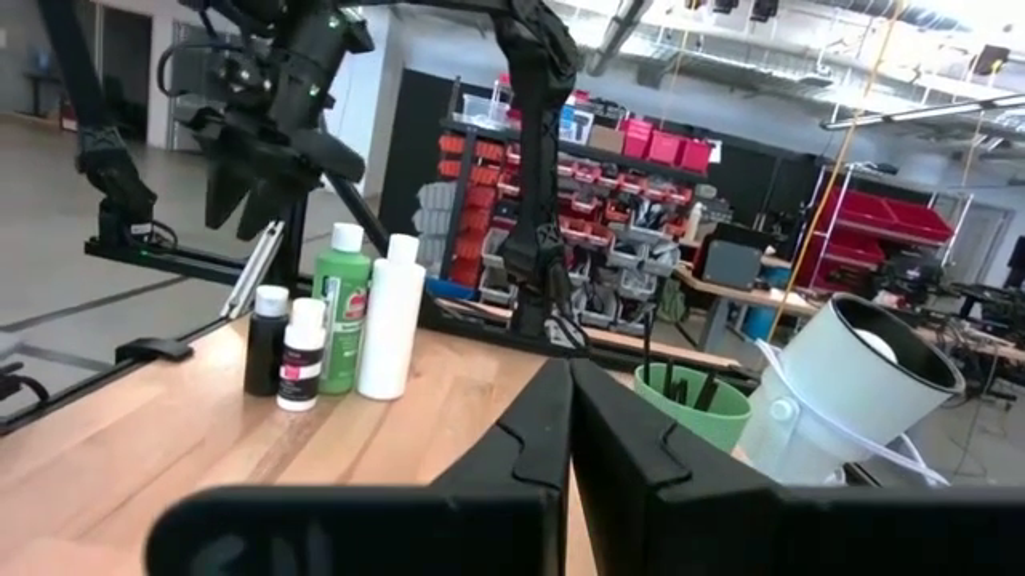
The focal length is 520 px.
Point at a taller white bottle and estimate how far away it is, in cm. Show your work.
Position in the image: (396, 279)
Opposite edges: (377, 399), (405, 235)
Span in pixels = sqrt((405 - 377)^2 + (399 - 235)^2) = 166 px
True span: about 16.4 cm
Distance = focal length * true span / span in pixels = 520 * 16.4 / 166 = 51.4 cm
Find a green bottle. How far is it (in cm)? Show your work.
Position in the image: (343, 264)
Opposite edges: (327, 392), (348, 225)
Span in pixels = sqrt((348 - 327)^2 + (392 - 225)^2) = 168 px
True span: about 16.2 cm
Distance = focal length * true span / span in pixels = 520 * 16.2 / 168 = 50.1 cm
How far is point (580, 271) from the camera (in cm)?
232.1
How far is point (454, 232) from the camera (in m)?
2.665
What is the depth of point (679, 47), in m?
4.422
